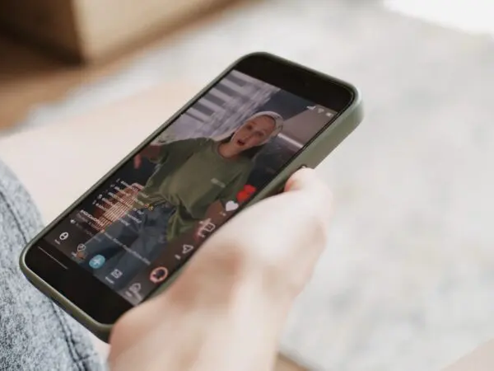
Compute the depth of the spot at pixel (123,265) in camera coordinates. In cm, please. Reply in plain English.
=> The camera is 47.6 centimetres from the spot at pixel (123,265).
What's the depth of the spot at pixel (132,274) in this frame (cm)? Reply in plain English.
=> Roughly 46.8 centimetres from the viewpoint.
Report the depth value at the spot at pixel (10,183). In cm, please. Reply in plain English.
=> It's 55.2 centimetres away.
What's the distance between the green phone case at (276,185) and the smartphone at (188,186) (cm)? Reply in plain English.
=> Just about 4.1 centimetres.
